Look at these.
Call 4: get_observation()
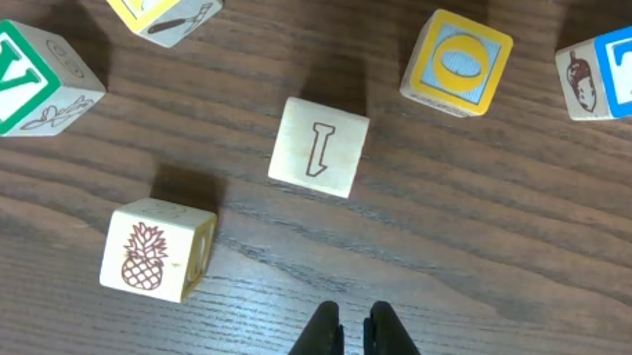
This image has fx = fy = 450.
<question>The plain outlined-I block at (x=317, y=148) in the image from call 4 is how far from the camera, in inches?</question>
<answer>6.3 inches</answer>
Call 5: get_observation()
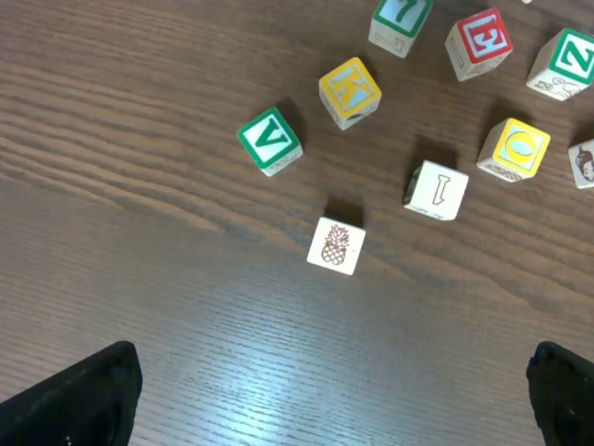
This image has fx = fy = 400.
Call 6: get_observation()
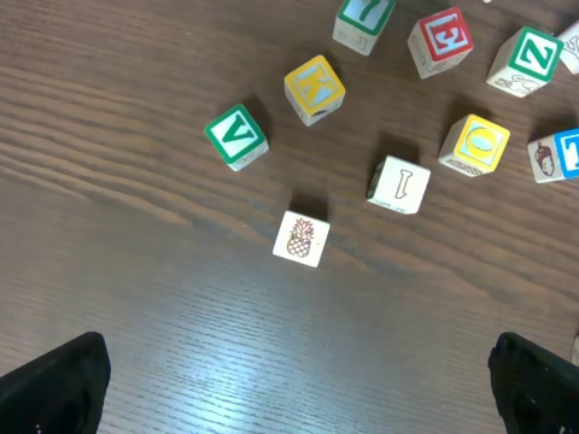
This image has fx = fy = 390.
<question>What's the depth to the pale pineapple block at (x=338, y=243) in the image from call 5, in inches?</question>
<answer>9.9 inches</answer>
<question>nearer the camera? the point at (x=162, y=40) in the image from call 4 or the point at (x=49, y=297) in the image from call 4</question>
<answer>the point at (x=162, y=40) in the image from call 4</answer>
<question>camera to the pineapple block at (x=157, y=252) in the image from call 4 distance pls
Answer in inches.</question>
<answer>6.6 inches</answer>
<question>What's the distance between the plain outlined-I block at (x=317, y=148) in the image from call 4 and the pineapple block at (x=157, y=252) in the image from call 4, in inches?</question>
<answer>2.7 inches</answer>
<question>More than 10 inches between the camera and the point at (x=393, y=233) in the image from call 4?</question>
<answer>no</answer>
